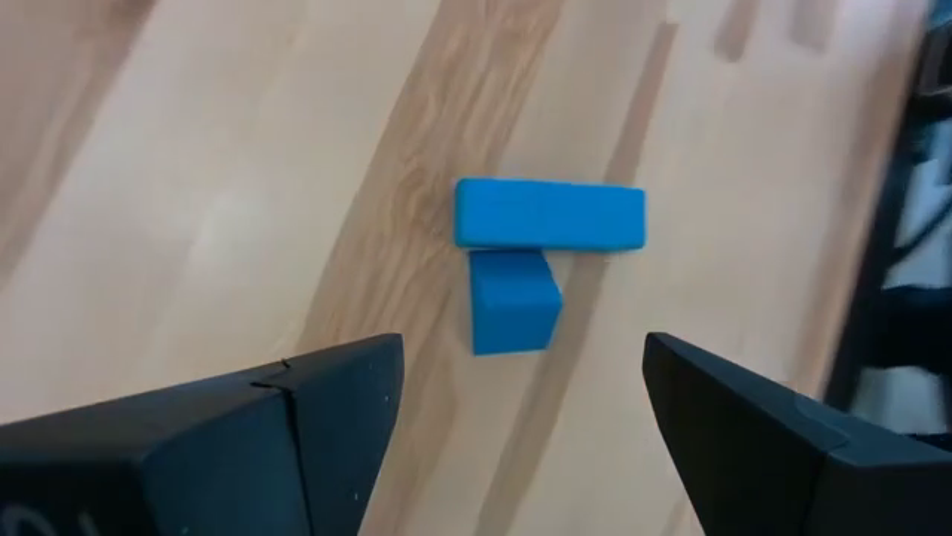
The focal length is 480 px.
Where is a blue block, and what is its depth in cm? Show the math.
Position in the image: (540, 215)
Endpoints: (549, 248), (551, 182)
Apparent size = √((551 − 549)² + (248 − 182)²) = 66 px
Physical size ≈ 2.5 cm
Depth = focal length × physical size / apparent size = 480 × 2.5 / 66 = 18.2 cm
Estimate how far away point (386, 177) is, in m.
0.185
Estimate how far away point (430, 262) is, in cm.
18.9
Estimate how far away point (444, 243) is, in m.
0.190
